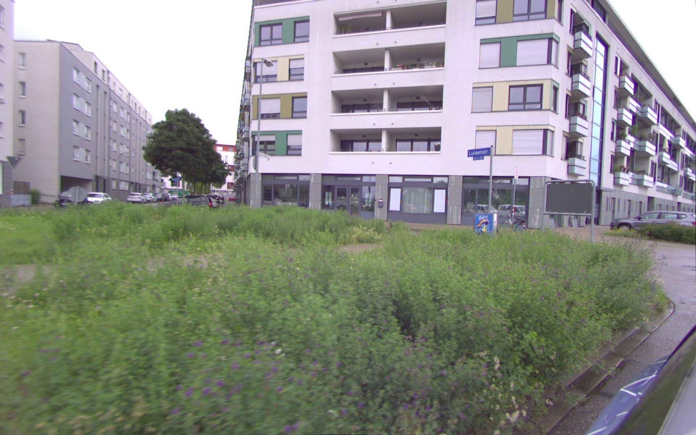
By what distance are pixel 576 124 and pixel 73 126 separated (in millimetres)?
48951

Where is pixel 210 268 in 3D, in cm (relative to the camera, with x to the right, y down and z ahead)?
(-181, 72, 491)

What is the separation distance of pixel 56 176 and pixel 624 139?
5432 centimetres

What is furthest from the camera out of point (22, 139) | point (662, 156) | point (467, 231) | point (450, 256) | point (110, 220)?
point (662, 156)

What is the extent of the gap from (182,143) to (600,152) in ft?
113

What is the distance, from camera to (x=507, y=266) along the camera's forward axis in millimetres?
5514

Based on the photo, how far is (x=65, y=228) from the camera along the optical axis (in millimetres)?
8078

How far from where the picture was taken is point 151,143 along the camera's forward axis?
28.1 metres

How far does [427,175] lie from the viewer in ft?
82.3

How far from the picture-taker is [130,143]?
2471 inches

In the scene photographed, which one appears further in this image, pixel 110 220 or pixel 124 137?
pixel 124 137

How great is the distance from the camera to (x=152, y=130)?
28140mm

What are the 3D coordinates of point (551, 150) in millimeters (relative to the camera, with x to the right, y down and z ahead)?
(13666, -3957, 23561)

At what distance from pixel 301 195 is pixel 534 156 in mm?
19608

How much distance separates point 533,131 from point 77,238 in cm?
2437

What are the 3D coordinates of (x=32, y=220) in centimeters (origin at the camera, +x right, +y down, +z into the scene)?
(-975, 23, 1130)

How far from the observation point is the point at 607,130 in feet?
101

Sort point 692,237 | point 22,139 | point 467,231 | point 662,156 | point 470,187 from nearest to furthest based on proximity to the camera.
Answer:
point 467,231
point 692,237
point 470,187
point 22,139
point 662,156

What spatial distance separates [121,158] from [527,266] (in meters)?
65.9

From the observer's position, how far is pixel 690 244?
16.9 metres

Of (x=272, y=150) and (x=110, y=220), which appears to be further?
(x=272, y=150)

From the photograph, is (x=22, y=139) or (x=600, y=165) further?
(x=22, y=139)

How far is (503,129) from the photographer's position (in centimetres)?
2368
